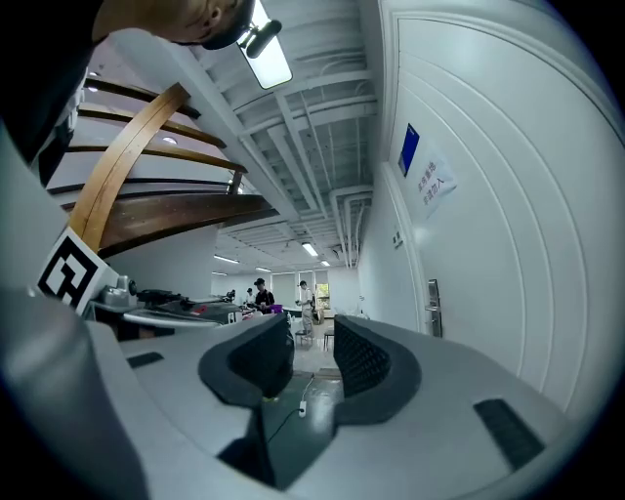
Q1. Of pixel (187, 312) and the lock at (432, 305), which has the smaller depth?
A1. Out of pixel (187, 312) and the lock at (432, 305), closest to the camera is the lock at (432, 305).

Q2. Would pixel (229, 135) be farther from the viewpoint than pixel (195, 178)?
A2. No

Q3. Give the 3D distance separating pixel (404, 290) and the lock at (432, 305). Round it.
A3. Pixel (404, 290) and the lock at (432, 305) are 16 inches apart.

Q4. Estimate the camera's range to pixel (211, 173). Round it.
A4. Pixel (211, 173) has a depth from the camera of 93 inches.

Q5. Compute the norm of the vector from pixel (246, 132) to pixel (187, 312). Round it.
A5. The actual distance between pixel (246, 132) and pixel (187, 312) is close to 55 inches.

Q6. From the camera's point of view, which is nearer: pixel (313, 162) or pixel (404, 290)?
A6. Comparing how far pixel (313, 162) and pixel (404, 290) are from the camera, the nearer is pixel (404, 290).

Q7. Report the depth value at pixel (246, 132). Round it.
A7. Pixel (246, 132) appears at a camera distance of 37 inches.

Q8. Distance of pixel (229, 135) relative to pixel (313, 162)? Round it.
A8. distance from pixel (313, 162) to pixel (229, 135) is roughly 37 inches

